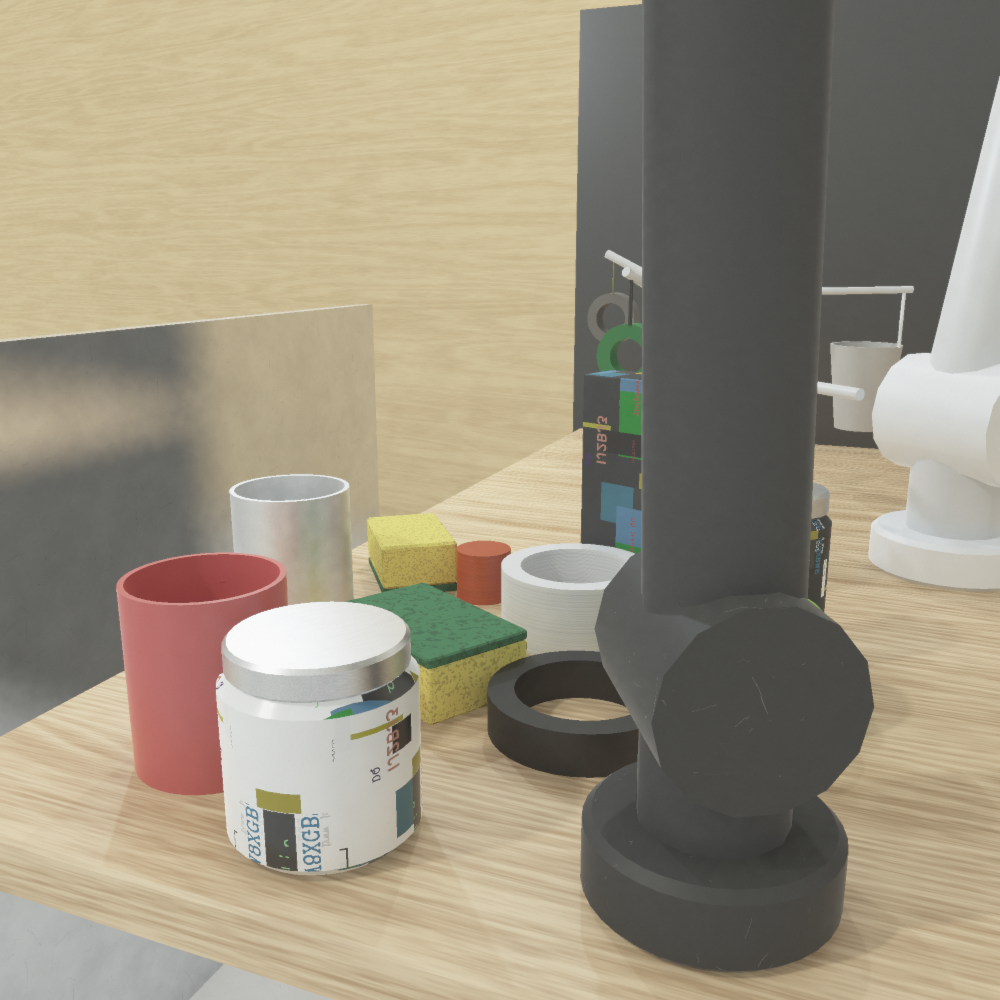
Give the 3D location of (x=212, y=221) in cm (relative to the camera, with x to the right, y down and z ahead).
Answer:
(-110.5, -107.1, 377.2)

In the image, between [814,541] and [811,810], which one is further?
[814,541]

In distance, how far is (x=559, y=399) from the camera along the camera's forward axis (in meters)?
3.104

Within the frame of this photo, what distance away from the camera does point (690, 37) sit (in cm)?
30.4

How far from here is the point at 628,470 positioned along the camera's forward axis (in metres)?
0.697

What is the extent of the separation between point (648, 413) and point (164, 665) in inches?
10.33

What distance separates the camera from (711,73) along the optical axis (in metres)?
0.303

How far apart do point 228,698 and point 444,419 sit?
2981 mm

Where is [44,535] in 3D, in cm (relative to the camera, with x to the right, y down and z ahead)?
(-46.5, 3.6, 100.0)

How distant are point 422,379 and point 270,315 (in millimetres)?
2070

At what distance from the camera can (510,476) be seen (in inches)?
45.24

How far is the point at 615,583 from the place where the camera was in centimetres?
41.0

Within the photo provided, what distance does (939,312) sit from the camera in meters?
1.240

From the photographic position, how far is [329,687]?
0.394m

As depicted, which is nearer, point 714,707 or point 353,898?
point 714,707

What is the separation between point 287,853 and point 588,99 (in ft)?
3.891

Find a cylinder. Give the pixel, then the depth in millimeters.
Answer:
(480, 571), 726 millimeters
